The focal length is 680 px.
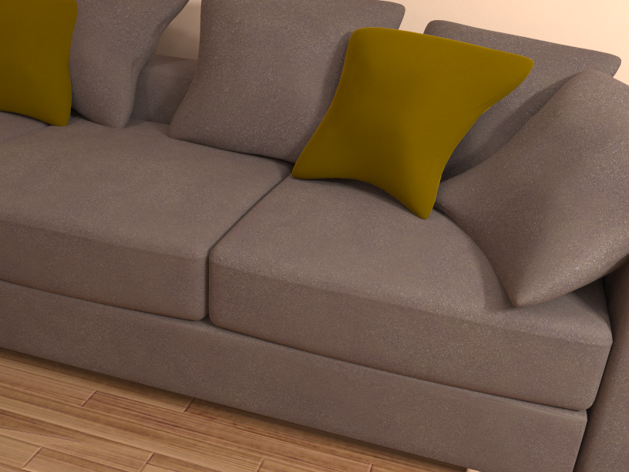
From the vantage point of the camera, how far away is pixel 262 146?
7.89 ft

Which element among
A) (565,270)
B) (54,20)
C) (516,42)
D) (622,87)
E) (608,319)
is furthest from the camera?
(54,20)

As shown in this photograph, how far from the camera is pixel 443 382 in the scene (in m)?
1.73

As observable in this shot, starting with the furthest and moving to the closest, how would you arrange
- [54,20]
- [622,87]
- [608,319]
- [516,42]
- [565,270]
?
[54,20] > [516,42] > [622,87] > [608,319] > [565,270]

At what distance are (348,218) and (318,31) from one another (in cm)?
75

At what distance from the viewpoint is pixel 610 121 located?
5.56 ft

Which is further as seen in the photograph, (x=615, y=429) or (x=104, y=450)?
(x=104, y=450)

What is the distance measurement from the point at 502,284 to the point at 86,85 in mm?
1789

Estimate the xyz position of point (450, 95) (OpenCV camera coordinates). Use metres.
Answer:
(0.39, -0.41, 1.96)

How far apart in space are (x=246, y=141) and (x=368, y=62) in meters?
0.55

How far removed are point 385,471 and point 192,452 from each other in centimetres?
53

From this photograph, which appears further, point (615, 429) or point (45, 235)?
point (45, 235)

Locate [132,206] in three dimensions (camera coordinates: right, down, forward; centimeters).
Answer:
(-52, -8, 196)

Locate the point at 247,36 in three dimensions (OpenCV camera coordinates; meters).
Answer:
(-0.23, -0.69, 2.37)

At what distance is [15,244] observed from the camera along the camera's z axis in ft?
6.43

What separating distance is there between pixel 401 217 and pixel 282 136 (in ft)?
1.96

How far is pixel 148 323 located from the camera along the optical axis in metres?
1.95

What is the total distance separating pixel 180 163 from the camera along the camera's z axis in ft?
7.44

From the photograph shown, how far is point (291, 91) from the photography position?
7.57 feet

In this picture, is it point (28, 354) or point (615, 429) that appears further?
point (28, 354)

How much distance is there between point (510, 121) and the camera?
2.10 meters

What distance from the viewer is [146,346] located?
198 centimetres

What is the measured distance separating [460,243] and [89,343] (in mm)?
1119
